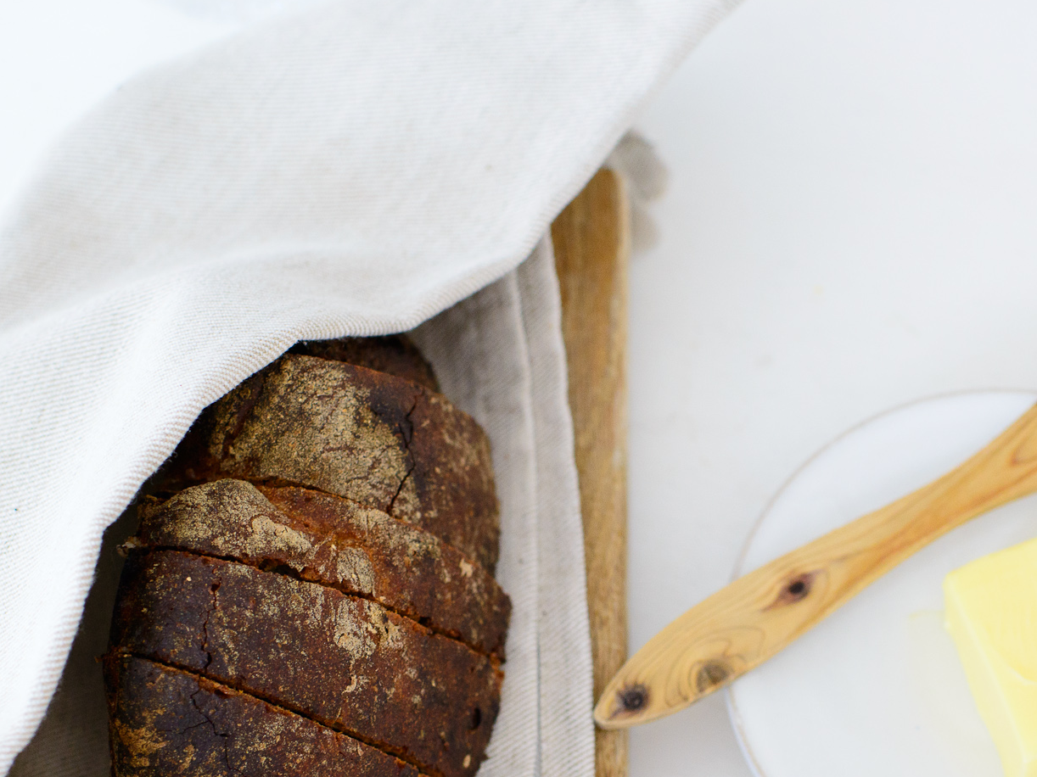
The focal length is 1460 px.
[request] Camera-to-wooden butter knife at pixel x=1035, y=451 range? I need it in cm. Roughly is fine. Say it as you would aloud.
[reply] Thirty-eight centimetres
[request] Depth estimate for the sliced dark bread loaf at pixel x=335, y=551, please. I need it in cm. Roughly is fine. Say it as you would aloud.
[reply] Thirty-two centimetres
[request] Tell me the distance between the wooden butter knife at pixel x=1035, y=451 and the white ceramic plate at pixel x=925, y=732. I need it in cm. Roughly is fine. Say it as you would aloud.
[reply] Eight centimetres
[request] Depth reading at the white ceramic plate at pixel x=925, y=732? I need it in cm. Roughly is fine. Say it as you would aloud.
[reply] Thirty-seven centimetres
